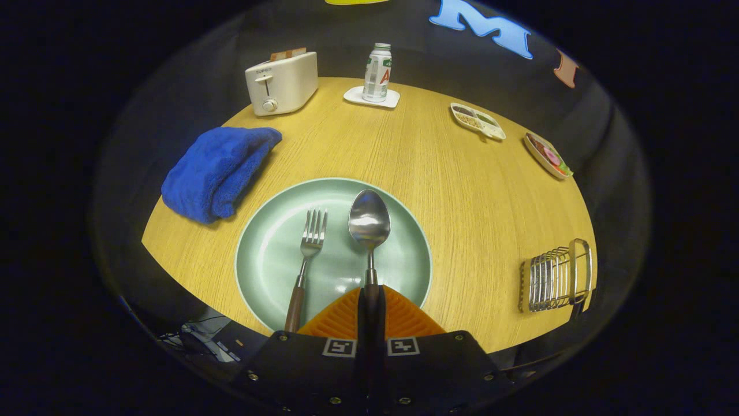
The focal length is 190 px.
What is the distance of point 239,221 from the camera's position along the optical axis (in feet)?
0.656

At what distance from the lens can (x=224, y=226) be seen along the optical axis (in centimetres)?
19.1

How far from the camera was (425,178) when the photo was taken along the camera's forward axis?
0.901 ft

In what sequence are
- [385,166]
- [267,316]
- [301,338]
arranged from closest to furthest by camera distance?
[301,338] < [267,316] < [385,166]

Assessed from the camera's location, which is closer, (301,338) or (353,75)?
(301,338)

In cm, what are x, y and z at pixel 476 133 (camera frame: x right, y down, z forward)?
(25.8, -22.6, 38.3)

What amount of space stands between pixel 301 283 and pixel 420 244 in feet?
0.434

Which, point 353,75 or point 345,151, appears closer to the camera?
point 345,151

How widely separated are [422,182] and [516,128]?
576mm

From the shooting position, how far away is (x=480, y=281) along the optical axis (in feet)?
0.637

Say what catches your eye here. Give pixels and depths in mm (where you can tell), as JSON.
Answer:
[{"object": "fork", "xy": [307, 254], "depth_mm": 182}, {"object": "green plate", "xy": [405, 243], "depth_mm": 204}, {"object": "wire cutlery holder", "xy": [555, 277]}, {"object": "spoon", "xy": [369, 222]}]

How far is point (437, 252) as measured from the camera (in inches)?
8.35

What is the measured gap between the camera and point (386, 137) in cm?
31.4

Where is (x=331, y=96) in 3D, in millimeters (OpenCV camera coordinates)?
(-114, -343, 384)

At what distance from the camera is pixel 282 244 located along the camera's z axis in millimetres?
189

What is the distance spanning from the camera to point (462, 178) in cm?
29.0

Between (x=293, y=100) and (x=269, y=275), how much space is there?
363mm

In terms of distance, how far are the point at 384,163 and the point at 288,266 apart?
0.698 feet
